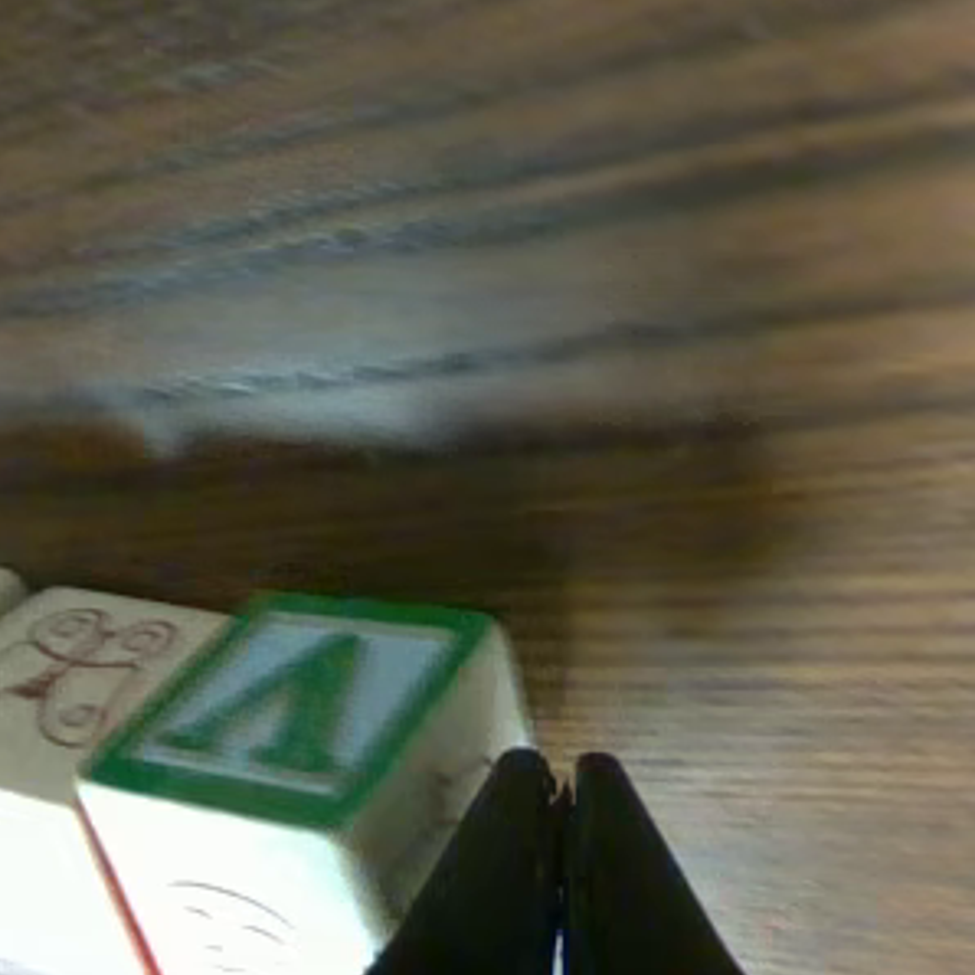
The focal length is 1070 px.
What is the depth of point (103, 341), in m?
0.110
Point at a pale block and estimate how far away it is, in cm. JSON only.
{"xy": [283, 790], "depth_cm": 8.6}
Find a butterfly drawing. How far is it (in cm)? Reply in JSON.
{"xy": [73, 665], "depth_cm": 11.2}
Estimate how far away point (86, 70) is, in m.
0.096
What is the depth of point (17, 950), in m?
0.111
